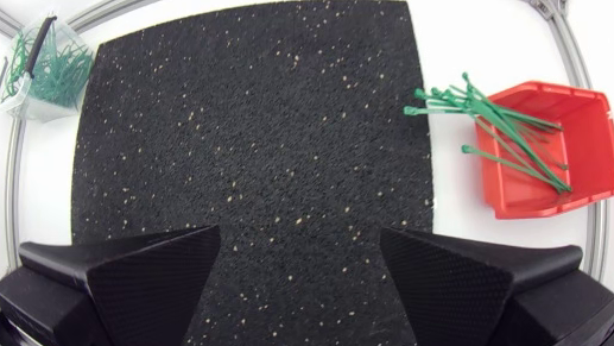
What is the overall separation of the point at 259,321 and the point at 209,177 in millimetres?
200

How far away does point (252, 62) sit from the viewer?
1.150ft

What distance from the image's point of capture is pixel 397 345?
0.290 metres

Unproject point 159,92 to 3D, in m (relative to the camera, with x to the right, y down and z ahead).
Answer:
(-0.228, -0.123, 0.361)

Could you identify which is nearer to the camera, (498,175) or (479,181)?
(498,175)

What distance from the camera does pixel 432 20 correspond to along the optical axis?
0.348 meters

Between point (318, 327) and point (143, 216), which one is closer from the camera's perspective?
point (318, 327)

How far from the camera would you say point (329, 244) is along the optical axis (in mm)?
314

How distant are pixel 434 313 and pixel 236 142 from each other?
312mm

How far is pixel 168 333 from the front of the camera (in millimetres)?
64

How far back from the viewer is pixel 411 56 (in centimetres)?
33.0

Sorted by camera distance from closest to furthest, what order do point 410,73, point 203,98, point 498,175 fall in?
1. point 498,175
2. point 410,73
3. point 203,98

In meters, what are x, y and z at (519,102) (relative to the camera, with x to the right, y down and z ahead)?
(0.260, -0.082, 0.246)

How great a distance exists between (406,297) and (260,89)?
12.53 inches

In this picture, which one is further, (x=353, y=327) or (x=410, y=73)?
(x=410, y=73)

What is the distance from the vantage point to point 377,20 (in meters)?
0.341

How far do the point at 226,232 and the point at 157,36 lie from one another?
357 mm

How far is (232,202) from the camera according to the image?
1.084 feet

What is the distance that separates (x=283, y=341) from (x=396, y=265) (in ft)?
0.951

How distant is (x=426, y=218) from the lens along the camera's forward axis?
0.306 meters

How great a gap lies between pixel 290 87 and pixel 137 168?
0.258m

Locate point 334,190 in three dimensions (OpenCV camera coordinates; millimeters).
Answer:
(32, 21, 321)

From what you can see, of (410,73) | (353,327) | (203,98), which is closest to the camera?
(353,327)
